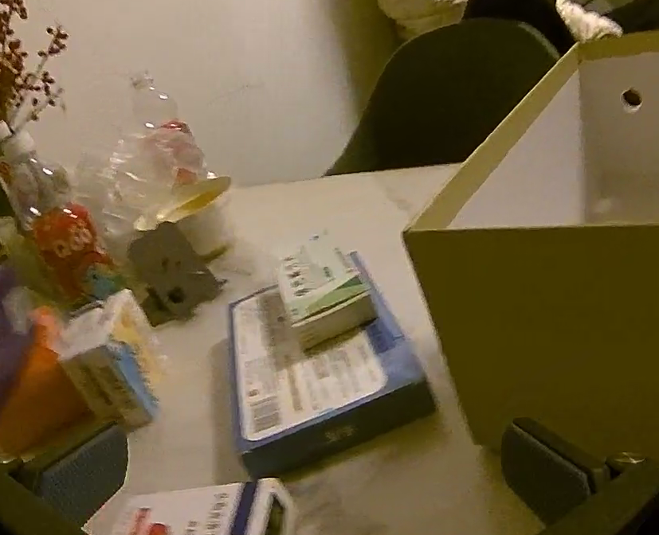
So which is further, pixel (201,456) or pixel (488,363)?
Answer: Pixel (201,456).
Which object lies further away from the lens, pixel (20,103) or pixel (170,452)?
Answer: Pixel (20,103).
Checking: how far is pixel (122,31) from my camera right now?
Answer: 0.816m.
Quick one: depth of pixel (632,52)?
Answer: 0.368m.
